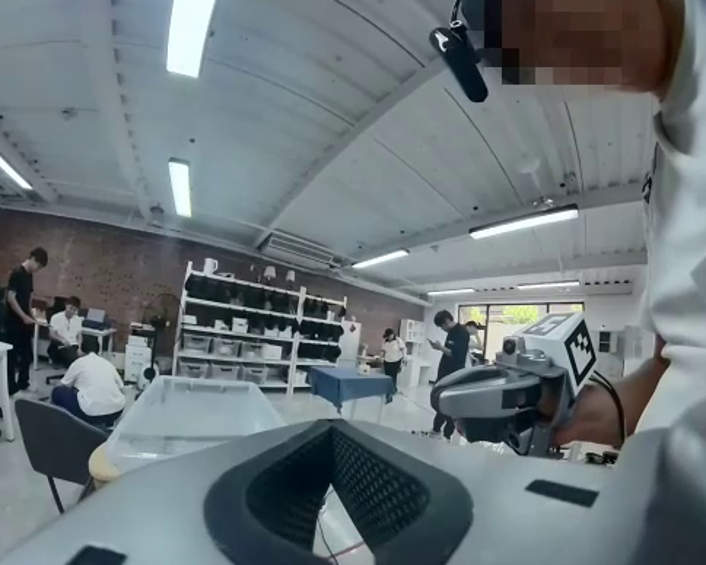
Input: Where along the depth axis is the container at (188, 409), counting from the camera? (Unit: centimetres)
Output: approx. 69 cm
Input: What distance separates the container at (188, 409) from point (194, 266)? (Unit: centimetres)
Output: approx. 367 cm
Input: So how far away from us is point (409, 114) in this picture? (Unit: centimetres)
Output: approx. 157 cm
